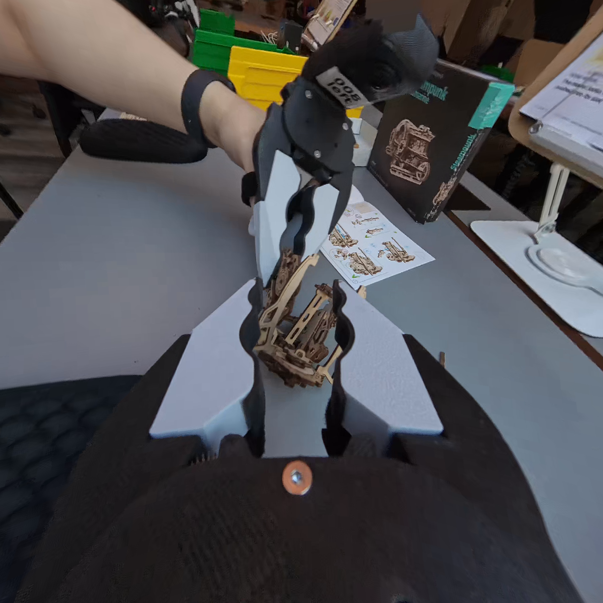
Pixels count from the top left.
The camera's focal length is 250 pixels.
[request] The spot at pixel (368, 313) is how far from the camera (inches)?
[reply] 4.0
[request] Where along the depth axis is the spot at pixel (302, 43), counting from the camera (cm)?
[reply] 109.9
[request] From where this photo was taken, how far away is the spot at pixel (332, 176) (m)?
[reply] 0.222
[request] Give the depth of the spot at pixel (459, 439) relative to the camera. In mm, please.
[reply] 60
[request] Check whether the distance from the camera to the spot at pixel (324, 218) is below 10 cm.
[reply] no
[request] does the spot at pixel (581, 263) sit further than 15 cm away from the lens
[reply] yes
